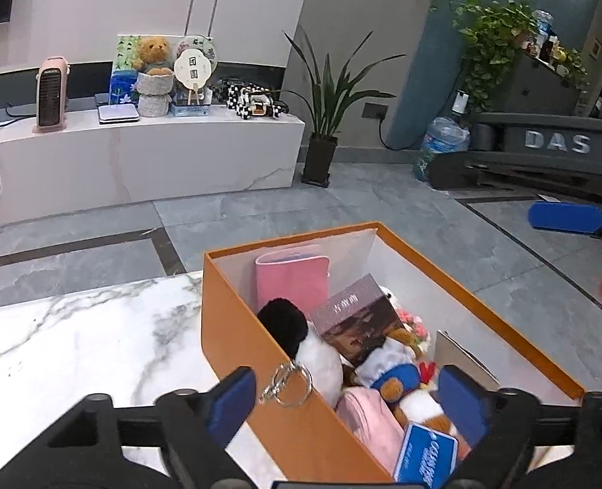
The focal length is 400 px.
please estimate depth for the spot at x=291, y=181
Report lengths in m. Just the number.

1.75

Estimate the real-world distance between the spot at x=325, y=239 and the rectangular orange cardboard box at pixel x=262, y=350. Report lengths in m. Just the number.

0.17

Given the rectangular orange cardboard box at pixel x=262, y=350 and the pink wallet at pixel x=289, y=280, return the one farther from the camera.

pink wallet

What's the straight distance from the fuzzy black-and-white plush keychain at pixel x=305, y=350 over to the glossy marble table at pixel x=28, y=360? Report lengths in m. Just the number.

0.29

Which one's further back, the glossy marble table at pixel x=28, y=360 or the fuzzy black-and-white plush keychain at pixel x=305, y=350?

glossy marble table

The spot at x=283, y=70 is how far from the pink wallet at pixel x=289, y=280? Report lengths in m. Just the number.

1.58

